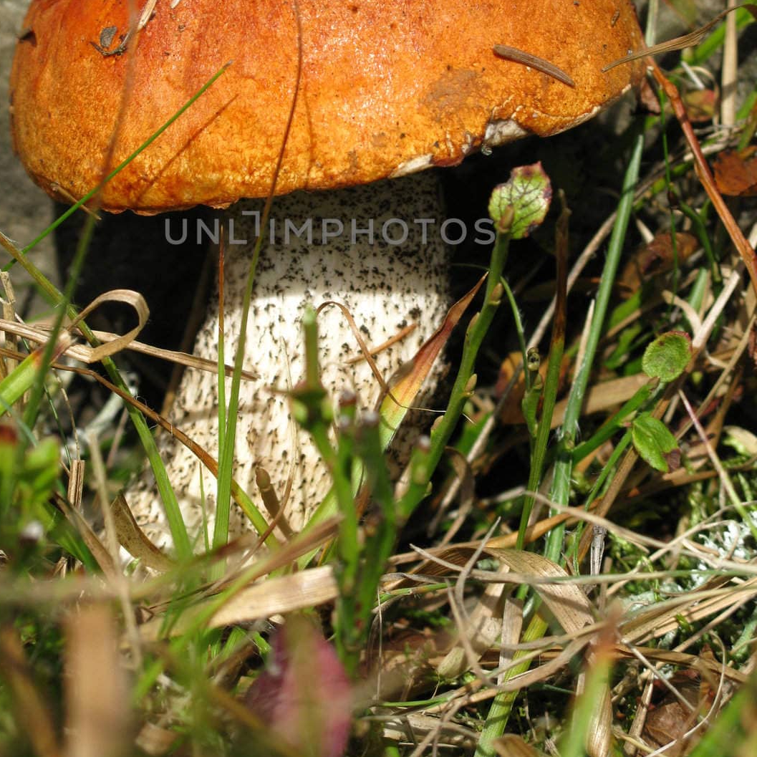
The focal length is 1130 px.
Operator: Longest side of the white mushroom stem at <294, 273> — how long?
Robot: 3.2 in
Operator: Compare the depth of the white mushroom stem at <294, 273> and the mushroom at <321, 84>. Which is farther?
Robot: The white mushroom stem
Operator: What's the depth to the brown dried leaf at <657, 258>?
Robot: 8.8 in
